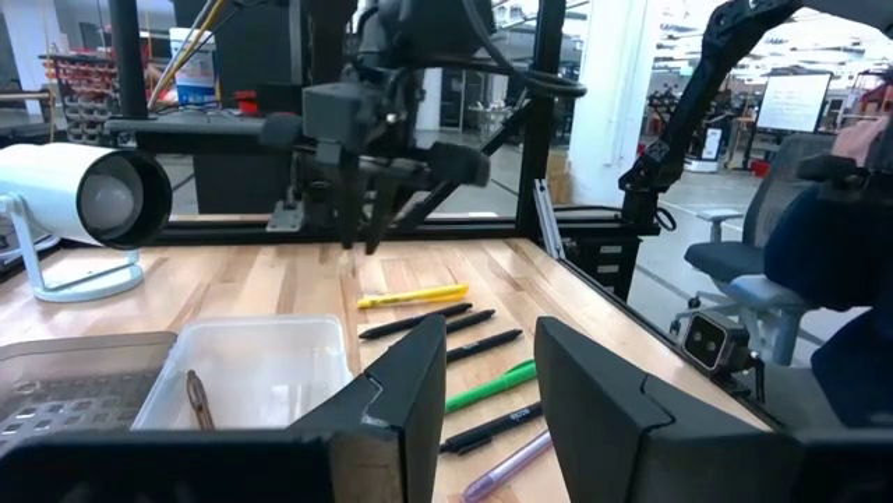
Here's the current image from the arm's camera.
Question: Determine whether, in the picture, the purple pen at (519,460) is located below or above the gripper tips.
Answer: Below.

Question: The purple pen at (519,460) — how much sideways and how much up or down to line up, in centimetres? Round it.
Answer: Right by 4 centimeters / down by 19 centimeters.

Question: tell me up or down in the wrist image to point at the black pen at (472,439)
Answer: Down.

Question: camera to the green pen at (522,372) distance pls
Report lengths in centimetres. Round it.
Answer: 42 centimeters.

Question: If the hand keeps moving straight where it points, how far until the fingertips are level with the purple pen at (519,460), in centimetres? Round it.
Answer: 16 centimeters.

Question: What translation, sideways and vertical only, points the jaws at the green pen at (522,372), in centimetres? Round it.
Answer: Right by 6 centimeters / down by 19 centimeters.

